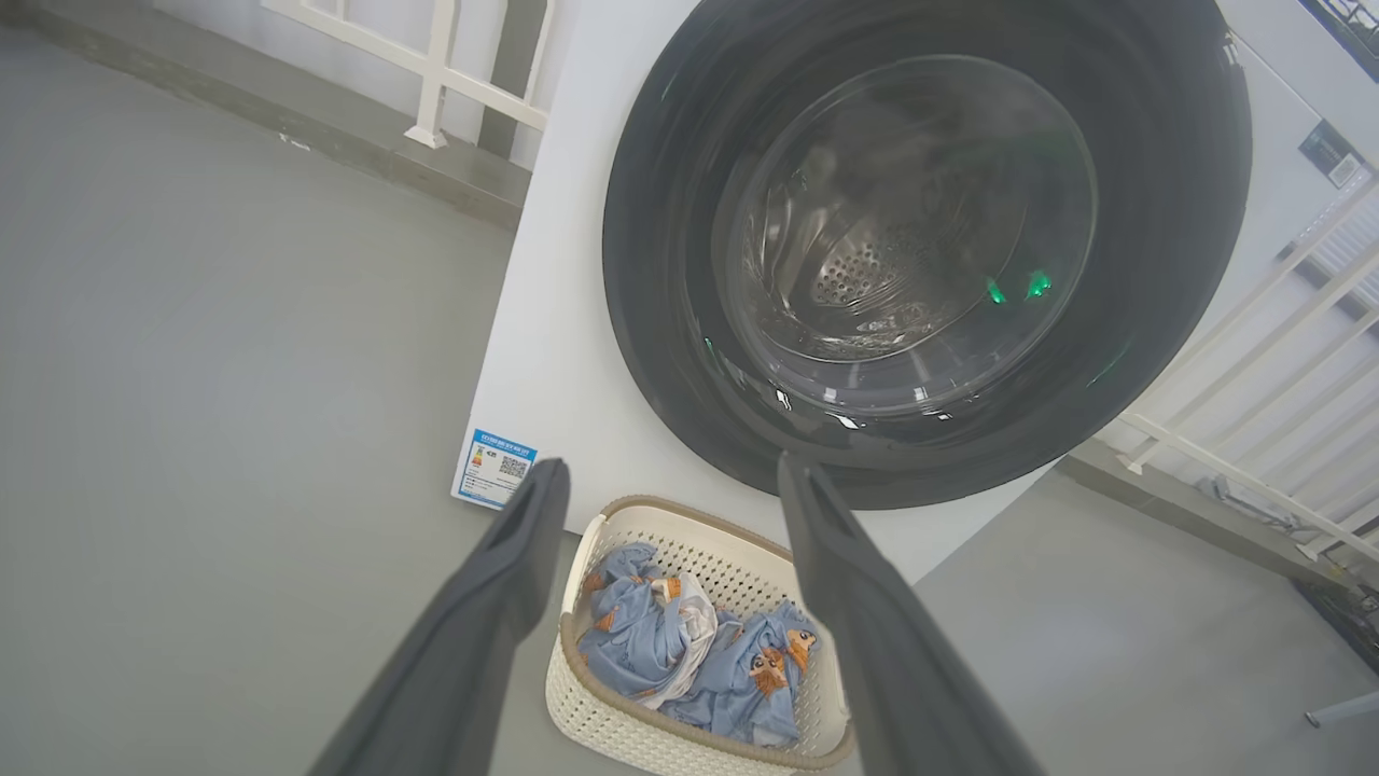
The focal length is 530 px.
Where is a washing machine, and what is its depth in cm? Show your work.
Location: (883, 217)
Opposite edges: (525, 212), (1203, 312)
Size in the image = sqrt((1203 - 525)^2 + (312 - 212)^2) = 685 px
True size: about 51.5 cm
Depth = focal length * true size / size in the image = 530 * 51.5 / 685 = 39.8 cm
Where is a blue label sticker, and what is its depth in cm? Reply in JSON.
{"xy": [500, 459], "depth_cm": 53.4}
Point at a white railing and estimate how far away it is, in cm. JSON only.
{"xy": [1276, 368], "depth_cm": 123.6}
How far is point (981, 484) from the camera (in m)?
0.494
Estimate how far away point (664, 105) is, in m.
0.327
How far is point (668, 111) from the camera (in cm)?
32.9
